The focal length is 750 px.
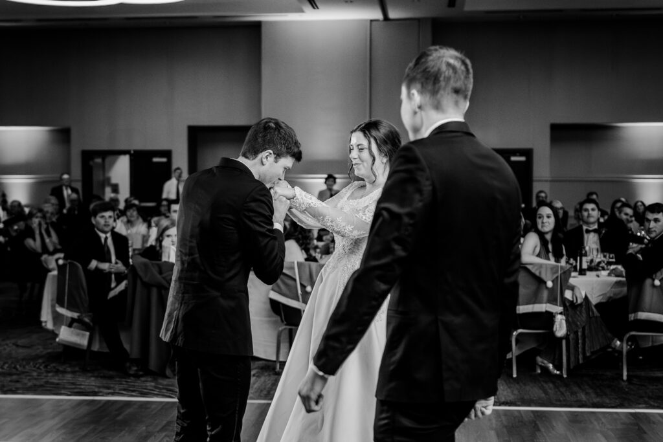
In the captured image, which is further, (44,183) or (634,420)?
(44,183)

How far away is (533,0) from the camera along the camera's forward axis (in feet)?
33.2

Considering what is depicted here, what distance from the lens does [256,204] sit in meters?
2.38

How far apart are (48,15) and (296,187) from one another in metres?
9.44

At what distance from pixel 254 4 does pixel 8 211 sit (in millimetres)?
5423

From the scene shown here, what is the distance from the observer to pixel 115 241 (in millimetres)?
5785

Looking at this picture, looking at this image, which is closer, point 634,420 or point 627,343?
point 634,420

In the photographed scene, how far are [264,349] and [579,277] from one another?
8.04ft

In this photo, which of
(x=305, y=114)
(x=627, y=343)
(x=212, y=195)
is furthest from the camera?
(x=305, y=114)

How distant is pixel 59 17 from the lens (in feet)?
36.9

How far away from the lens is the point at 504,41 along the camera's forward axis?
12.8m

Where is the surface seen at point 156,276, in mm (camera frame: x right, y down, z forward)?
(-1201, 377, 5125)

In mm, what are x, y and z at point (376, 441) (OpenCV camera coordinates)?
(104, 510, 1730)

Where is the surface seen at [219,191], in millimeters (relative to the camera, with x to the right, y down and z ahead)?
(-360, -95, 2393)

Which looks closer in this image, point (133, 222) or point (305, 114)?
point (133, 222)

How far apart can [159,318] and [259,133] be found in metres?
2.95

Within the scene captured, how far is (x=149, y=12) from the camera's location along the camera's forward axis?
10.9m

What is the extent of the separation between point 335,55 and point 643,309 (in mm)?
7863

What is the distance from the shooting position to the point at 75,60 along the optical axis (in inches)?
530

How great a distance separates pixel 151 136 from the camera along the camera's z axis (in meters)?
13.3

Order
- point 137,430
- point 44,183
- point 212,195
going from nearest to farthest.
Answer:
point 212,195 < point 137,430 < point 44,183

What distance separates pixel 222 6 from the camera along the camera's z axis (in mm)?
10805

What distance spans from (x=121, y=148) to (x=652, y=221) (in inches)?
399
